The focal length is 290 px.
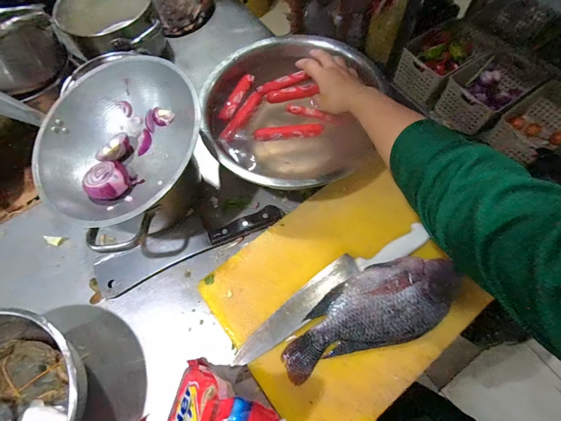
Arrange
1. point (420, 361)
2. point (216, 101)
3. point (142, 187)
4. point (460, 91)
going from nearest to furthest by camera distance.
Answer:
point (420, 361) → point (142, 187) → point (216, 101) → point (460, 91)

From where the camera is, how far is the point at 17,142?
0.57m

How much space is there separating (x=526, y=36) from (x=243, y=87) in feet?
3.11

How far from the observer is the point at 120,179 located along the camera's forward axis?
0.43m

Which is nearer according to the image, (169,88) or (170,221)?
(169,88)

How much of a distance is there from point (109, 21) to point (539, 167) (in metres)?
1.22

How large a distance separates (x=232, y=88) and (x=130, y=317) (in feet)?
1.44

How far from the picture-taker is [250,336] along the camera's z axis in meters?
0.42

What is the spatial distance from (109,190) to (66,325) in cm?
23.6

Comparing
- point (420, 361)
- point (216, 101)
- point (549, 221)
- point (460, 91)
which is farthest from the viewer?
point (460, 91)

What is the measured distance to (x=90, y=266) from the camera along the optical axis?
0.52 metres

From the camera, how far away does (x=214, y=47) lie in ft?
2.44

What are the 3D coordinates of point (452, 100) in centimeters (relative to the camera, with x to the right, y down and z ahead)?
(55.5, -35.5, 92.6)

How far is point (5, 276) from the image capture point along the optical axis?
0.52m

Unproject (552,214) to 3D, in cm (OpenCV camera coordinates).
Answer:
(19.6, 0.3, 20.7)

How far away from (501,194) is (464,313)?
26.6 centimetres

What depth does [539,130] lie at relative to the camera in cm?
95.9

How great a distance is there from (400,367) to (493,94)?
107.8cm

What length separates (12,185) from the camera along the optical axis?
58.2 cm

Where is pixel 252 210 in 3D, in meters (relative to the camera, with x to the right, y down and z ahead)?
(-0.051, 0.000, 0.533)

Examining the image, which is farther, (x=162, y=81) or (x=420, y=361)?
(x=162, y=81)

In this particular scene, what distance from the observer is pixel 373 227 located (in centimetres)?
46.6

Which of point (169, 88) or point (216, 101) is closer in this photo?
point (169, 88)
